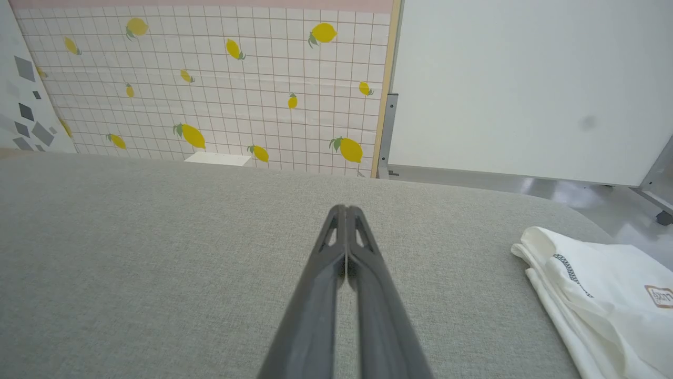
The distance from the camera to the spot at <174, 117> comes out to 937mm.
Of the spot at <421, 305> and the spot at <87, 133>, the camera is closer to the spot at <421, 305>.
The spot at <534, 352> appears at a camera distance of 188mm.
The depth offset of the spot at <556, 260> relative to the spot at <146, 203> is -90mm.
